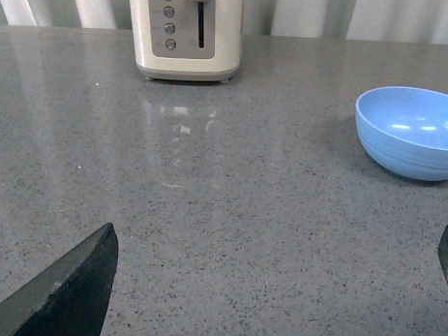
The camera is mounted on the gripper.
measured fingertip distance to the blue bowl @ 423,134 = 38.0 centimeters.
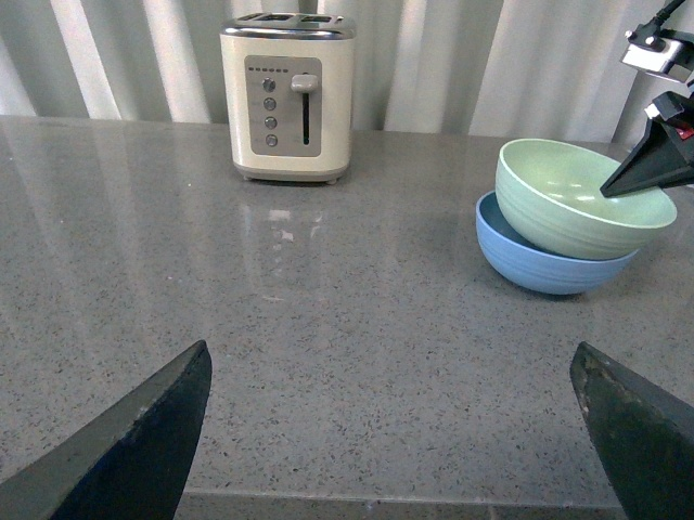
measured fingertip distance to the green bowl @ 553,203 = 26.0 centimeters.
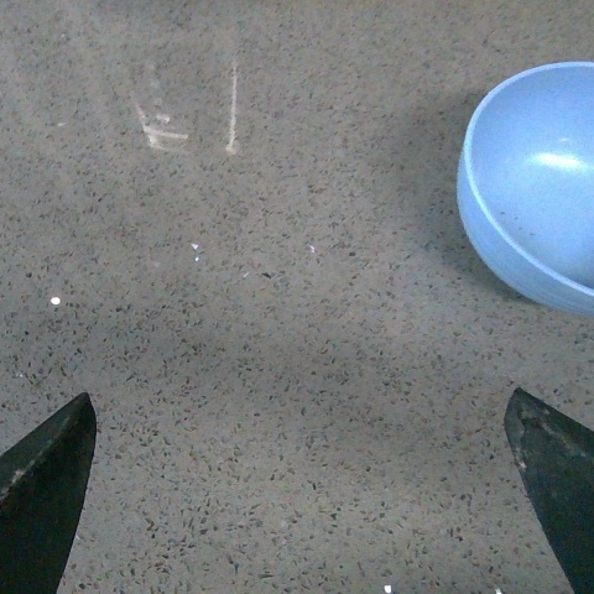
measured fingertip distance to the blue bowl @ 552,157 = 25.8 centimeters.
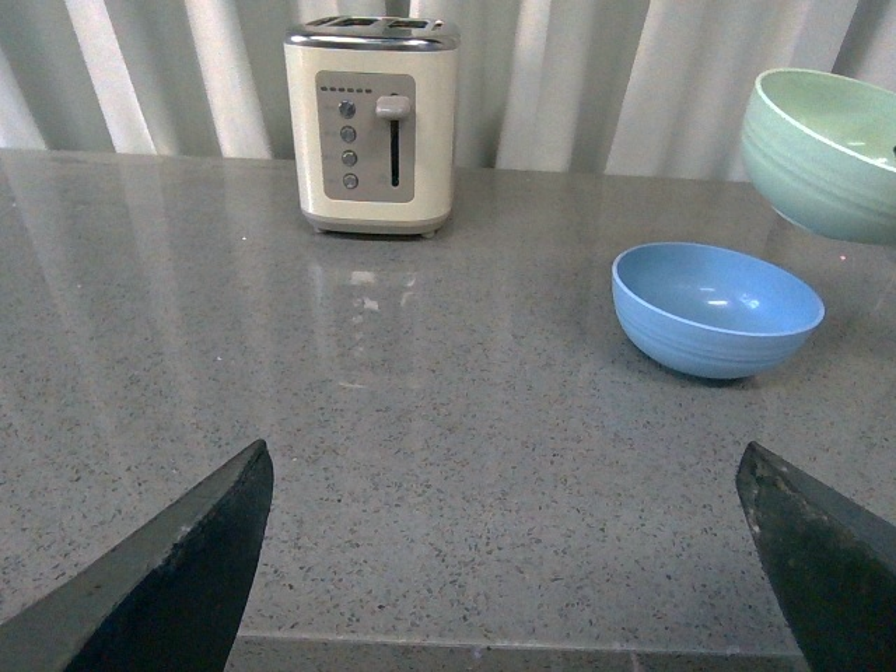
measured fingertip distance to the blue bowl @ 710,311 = 38.3 centimeters.
